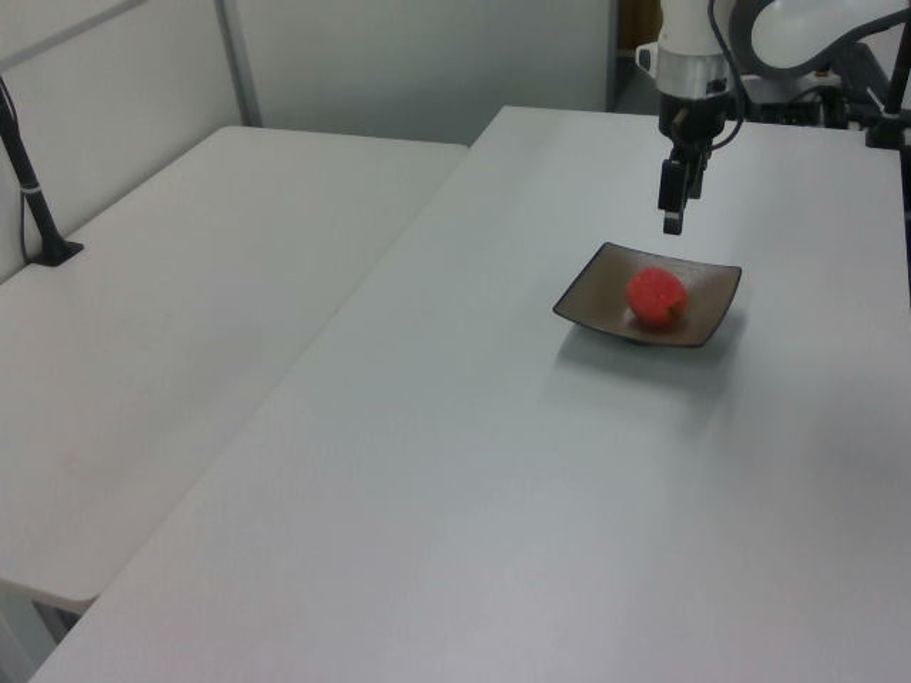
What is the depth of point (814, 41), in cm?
80.0
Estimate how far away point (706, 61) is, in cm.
92.4
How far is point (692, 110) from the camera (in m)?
0.966
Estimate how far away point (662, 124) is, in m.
1.002
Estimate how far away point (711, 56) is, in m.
0.923
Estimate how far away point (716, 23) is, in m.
0.902
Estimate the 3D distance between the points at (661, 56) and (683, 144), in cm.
10.3
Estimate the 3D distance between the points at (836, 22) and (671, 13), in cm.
18.0
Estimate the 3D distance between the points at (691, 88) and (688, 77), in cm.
1.3
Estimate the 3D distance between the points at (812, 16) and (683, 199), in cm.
27.1
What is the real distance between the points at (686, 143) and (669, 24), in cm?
13.4
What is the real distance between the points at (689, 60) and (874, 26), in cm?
19.0
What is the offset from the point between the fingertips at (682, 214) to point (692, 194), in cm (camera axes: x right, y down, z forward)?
2.0, -2.9, 2.6
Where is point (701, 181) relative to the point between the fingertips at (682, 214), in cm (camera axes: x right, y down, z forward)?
2.6, -4.3, 1.0
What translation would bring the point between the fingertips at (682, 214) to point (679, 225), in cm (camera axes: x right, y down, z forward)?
-1.5, 2.0, -4.5
